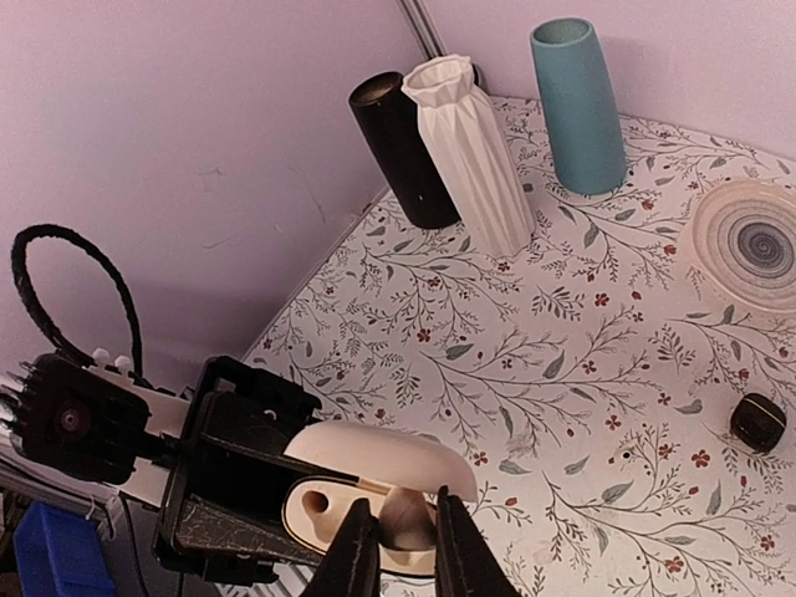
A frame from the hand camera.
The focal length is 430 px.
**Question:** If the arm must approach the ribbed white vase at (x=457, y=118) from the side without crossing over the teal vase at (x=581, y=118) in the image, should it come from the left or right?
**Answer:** Left

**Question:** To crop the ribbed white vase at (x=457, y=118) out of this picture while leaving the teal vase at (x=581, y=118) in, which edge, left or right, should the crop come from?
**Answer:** Left

